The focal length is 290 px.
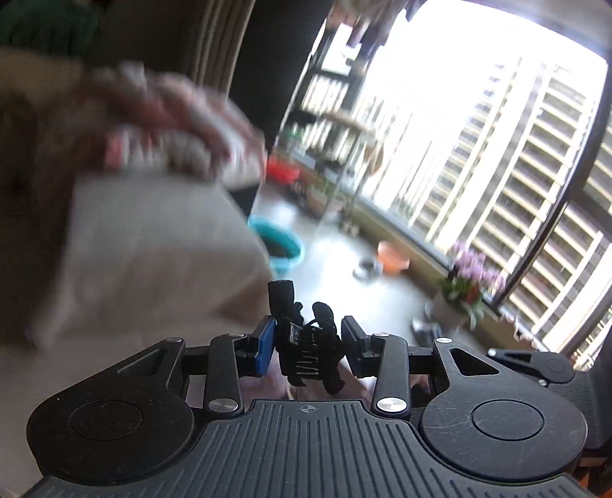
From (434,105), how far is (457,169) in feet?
1.838

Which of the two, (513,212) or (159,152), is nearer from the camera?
(159,152)

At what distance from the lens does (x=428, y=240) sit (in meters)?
2.226

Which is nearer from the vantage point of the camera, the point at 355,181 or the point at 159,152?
the point at 159,152

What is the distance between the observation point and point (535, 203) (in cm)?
157.1

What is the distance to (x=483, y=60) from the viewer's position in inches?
61.13

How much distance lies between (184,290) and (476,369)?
303mm

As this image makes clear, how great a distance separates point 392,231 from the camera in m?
2.158

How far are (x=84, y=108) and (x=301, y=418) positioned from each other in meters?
0.546

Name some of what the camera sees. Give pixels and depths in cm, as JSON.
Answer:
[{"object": "teal basin", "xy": [281, 245], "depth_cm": 150.0}]

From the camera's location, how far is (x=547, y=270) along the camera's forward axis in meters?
1.482

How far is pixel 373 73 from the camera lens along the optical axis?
215.2cm

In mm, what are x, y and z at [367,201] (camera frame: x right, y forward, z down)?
(501, 2354, -432)

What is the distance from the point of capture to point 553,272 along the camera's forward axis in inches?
57.26

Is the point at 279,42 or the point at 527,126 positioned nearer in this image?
the point at 279,42

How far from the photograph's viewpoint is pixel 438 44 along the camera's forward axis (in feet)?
5.635

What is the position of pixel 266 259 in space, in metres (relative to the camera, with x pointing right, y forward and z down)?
(-0.053, 0.365, 0.009)

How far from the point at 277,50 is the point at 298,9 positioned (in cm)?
15.5
